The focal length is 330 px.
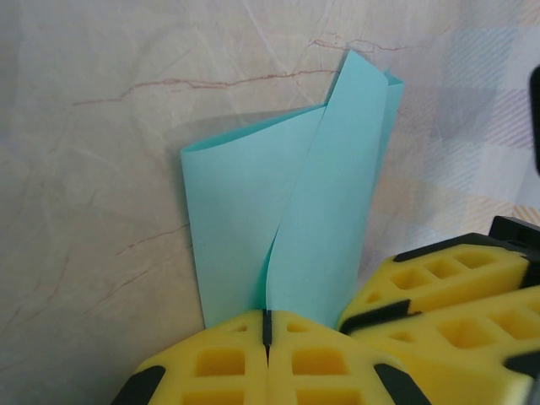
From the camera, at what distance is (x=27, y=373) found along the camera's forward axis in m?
0.05

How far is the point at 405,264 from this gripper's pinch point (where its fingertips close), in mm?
55

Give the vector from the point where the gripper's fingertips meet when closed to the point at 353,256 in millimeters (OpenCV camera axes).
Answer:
(30, -17, 23)

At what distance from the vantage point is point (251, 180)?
75 millimetres

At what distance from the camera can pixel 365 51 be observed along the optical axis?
95 mm

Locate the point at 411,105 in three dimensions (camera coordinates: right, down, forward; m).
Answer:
(0.057, -0.038, 0.128)

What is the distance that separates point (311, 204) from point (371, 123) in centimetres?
3.3

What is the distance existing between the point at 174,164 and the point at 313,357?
48 millimetres

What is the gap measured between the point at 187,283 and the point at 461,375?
63 millimetres

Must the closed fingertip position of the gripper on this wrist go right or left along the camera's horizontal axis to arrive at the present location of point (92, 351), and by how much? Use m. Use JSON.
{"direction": "left", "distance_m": 0.032}

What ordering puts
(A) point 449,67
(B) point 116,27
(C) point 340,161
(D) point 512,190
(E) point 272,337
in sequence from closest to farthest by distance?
1. (B) point 116,27
2. (E) point 272,337
3. (C) point 340,161
4. (A) point 449,67
5. (D) point 512,190

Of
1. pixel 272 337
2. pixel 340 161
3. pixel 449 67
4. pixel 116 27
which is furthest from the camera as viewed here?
pixel 449 67

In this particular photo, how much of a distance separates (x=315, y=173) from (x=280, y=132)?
1.9cm

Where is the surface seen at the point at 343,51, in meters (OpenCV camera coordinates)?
(0.021, -0.041, 0.088)

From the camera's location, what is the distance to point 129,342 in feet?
0.21

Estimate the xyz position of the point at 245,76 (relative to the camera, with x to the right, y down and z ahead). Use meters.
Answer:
(-0.004, -0.026, 0.067)

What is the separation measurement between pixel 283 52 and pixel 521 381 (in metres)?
0.08

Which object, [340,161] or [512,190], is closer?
[340,161]

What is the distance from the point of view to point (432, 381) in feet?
0.25

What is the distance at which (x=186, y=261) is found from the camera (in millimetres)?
70

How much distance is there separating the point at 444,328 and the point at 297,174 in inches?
2.19

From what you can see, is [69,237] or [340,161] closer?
[69,237]

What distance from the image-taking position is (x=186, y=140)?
6.2 cm

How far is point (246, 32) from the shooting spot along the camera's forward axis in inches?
2.54

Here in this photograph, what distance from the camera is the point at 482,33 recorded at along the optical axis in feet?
0.54

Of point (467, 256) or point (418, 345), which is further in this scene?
point (467, 256)

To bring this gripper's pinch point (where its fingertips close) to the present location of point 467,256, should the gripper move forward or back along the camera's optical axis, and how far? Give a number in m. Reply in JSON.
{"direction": "forward", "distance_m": 0.020}
